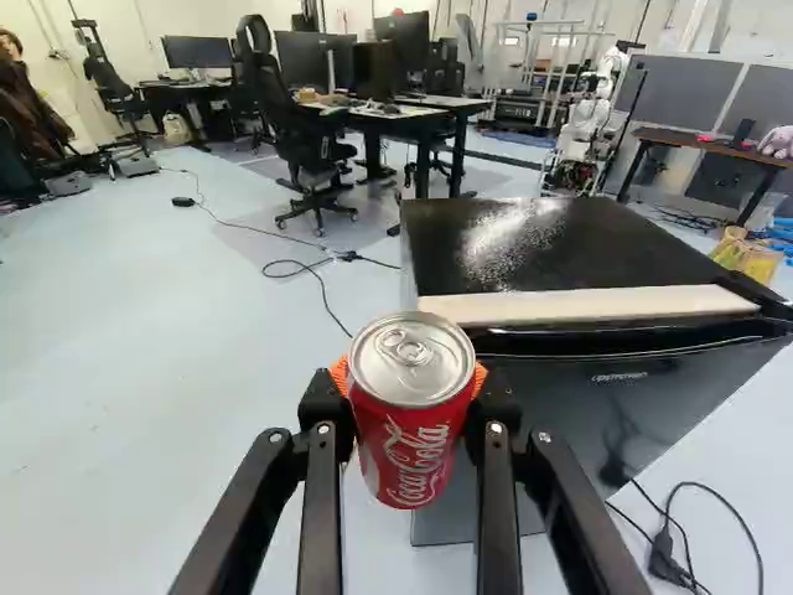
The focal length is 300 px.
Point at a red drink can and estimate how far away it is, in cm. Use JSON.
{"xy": [411, 428], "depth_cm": 12.6}
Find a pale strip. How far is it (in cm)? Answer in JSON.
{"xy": [589, 306], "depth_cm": 36.1}
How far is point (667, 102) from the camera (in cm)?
248.7
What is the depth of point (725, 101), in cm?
226.1
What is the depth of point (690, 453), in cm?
101.9
